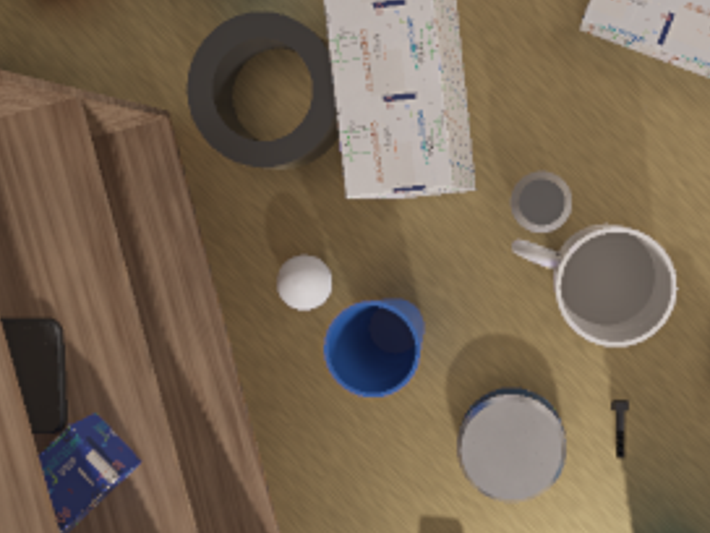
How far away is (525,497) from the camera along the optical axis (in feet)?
2.285

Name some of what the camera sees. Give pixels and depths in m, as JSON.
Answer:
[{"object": "mug", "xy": [609, 283], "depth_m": 0.702}]

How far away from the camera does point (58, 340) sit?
2.031 ft

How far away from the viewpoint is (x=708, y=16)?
0.641 metres

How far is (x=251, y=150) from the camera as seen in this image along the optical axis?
2.309 feet

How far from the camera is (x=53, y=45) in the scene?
77.8cm
